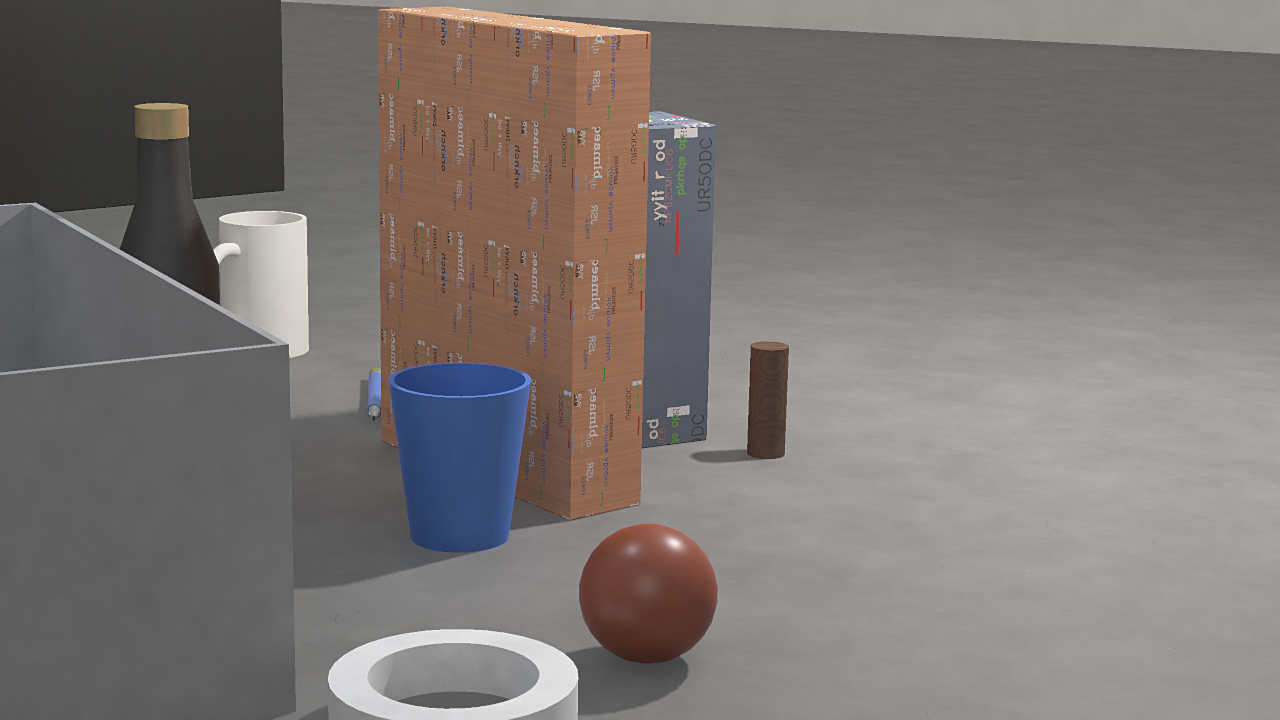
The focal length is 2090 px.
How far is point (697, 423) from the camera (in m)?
1.381
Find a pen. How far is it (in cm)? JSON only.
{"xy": [374, 393], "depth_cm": 144.8}
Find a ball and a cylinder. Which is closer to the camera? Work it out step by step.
Ball: at (648, 593), depth ≈ 97.1 cm
Cylinder: at (767, 400), depth ≈ 133.9 cm
Comparison: 97.1 < 133.9
Closer: ball
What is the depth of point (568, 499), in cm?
121.4
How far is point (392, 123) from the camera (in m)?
1.306
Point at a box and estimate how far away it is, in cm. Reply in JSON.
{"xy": [521, 230], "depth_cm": 121.4}
